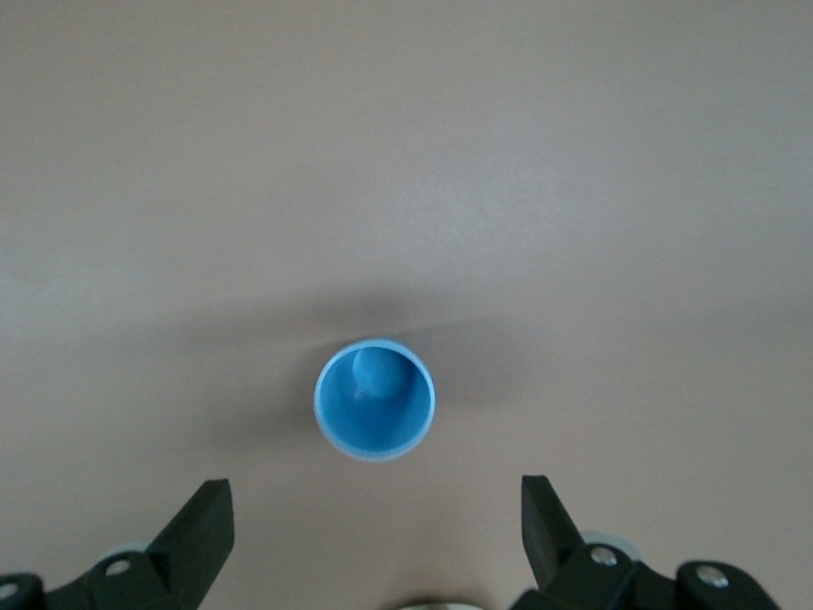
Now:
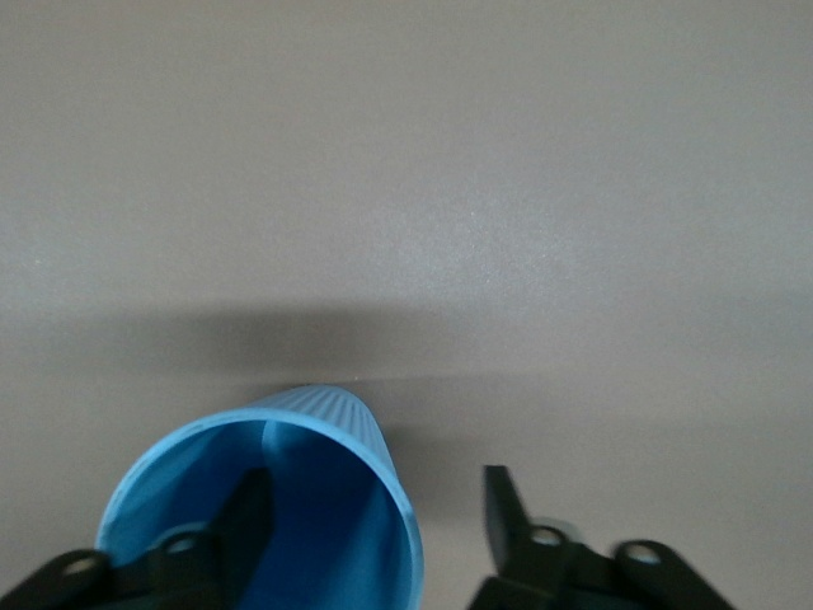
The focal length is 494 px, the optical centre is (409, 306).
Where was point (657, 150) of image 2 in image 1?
[540, 185]
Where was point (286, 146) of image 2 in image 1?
[347, 213]
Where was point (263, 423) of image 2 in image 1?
[356, 352]
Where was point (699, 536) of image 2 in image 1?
[590, 384]
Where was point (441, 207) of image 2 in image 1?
[430, 232]
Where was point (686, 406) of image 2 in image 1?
[574, 317]
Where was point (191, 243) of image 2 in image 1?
[306, 269]
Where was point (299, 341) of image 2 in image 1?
[368, 311]
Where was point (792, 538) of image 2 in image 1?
[639, 379]
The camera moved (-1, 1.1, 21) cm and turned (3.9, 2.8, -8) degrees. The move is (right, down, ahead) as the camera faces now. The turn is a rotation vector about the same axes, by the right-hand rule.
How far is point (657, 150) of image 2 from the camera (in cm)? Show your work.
In image 1: (540, 185)
Lens distortion: small
With the camera's turn undone = (540, 185) rotated by (-3.9, -2.8, 8) degrees = (526, 238)
Disparity in x = 526 - 657 = -131 px
Pixels from centre = 526 - 409 = 117 px
Depth = (focal length * move right - pixels from centre * move ahead) / disparity = (494 * (-1) - 117 * 21) / (-131) = (-494 - 2457) / (-131) = -2951 / (-131) = 22.5 cm
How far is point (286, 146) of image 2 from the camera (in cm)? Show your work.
In image 1: (347, 213)
Lens distortion: small
With the camera's turn undone = (347, 213) rotated by (-3.9, -2.8, 8) degrees = (334, 237)
Disparity in y = 237 - 146 = 91 px
Pixels from centre = 237 - 306 = -69 px
Depth = (focal length * move down - pixels from centre * move ahead) / disparity = (494 * 1.1 - (-69) * 21) / 91 = (543.4 - (-1449)) / 91 = 1992.4 / 91 = 21.9 cm
